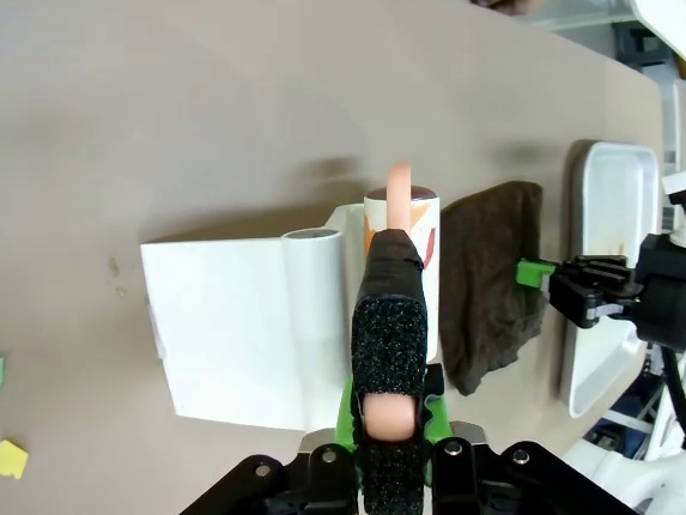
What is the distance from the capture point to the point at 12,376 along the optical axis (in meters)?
0.18

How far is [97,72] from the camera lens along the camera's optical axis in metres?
0.18

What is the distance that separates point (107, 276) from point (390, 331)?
17.4 cm

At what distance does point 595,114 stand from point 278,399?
50.8 centimetres

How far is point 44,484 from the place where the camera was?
191 millimetres

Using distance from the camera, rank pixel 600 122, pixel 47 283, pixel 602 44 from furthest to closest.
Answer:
pixel 602 44, pixel 600 122, pixel 47 283

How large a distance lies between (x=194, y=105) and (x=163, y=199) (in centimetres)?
5.3

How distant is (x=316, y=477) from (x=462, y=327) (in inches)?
11.64

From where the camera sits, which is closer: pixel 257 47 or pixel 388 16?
pixel 257 47

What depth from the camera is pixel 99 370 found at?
0.685 feet

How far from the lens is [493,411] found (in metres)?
0.43

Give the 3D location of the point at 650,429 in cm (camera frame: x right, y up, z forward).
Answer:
(145.8, -81.7, 158.1)

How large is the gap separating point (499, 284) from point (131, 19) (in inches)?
13.95

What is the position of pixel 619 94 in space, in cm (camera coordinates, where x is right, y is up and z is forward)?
(40.1, 24.0, 51.2)

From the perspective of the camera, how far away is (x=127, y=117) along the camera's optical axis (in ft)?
0.65

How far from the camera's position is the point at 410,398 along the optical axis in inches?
3.90

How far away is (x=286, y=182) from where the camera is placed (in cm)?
25.7

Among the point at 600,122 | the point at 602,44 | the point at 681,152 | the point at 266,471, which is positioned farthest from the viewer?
the point at 602,44

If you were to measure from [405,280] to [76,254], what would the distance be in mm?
178

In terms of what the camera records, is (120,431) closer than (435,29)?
Yes

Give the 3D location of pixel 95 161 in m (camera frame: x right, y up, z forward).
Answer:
(-0.127, 0.049, 0.194)

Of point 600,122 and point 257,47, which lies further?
point 600,122

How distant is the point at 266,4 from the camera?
0.747 ft
